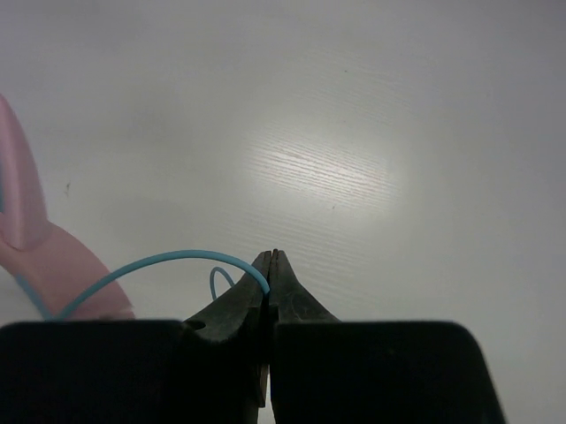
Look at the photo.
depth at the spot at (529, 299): 14.4 in.
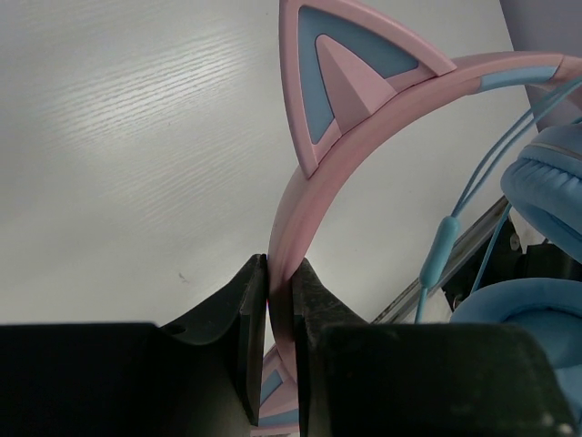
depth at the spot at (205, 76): 13.8 in.
